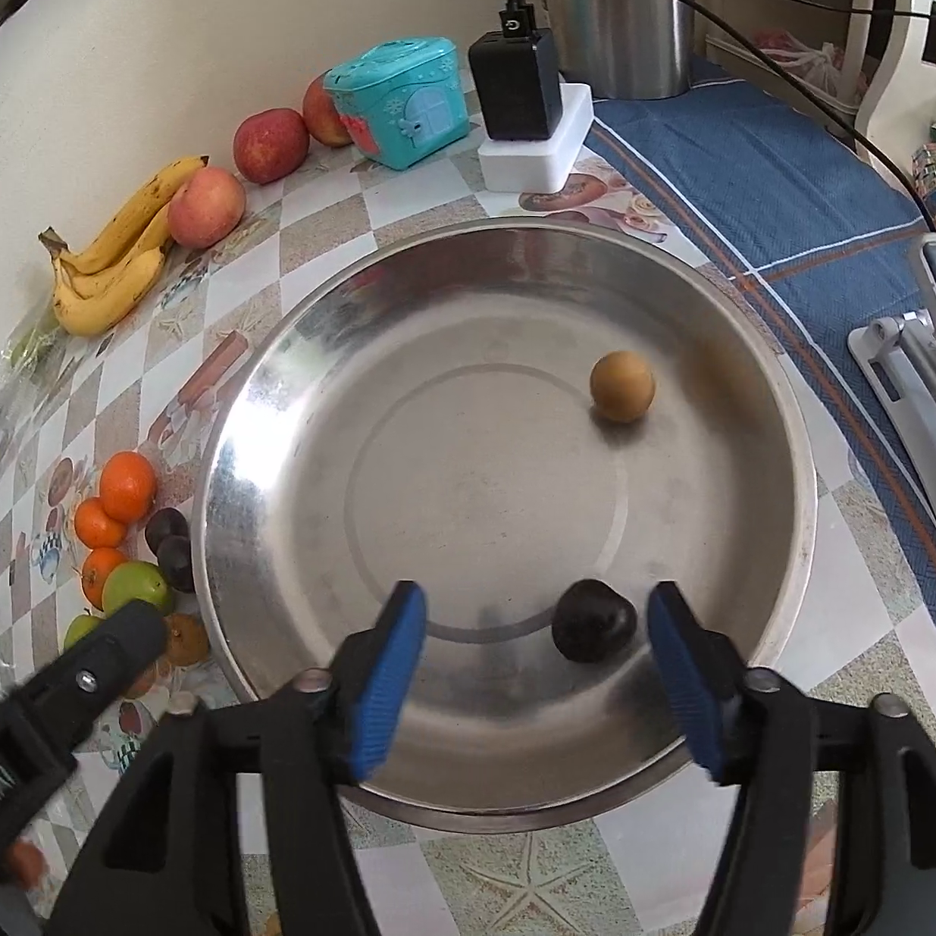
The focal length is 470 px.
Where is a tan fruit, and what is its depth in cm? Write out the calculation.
Pixel: (622, 387)
Endpoints: (622, 351), (622, 422)
Apparent size = 422 − 351 = 71 px
Physical size ≈ 2.6 cm
Depth = focal length × physical size ÷ apparent size = 470 × 2.6 ÷ 71 = 17.2 cm
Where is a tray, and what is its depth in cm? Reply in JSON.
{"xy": [277, 376], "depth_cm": 18.4}
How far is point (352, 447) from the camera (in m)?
0.19
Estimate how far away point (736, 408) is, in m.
0.15
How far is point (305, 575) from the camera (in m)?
0.17
